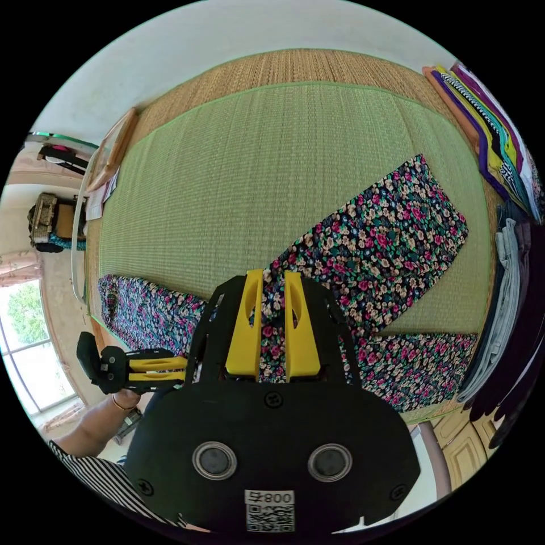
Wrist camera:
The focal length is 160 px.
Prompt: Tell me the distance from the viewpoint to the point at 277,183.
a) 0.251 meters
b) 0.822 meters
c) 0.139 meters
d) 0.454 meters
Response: a

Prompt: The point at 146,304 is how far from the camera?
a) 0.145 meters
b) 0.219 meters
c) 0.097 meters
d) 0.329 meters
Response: d

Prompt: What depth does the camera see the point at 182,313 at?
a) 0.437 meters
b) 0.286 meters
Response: b

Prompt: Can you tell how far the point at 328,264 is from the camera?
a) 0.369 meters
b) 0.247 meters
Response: b

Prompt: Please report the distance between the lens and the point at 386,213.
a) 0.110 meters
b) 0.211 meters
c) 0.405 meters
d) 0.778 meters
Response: b

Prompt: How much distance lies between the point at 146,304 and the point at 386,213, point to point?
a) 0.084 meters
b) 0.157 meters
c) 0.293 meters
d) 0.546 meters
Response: d

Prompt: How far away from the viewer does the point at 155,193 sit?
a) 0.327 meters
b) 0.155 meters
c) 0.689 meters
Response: a

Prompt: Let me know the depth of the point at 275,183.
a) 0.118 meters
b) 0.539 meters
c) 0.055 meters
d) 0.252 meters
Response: d

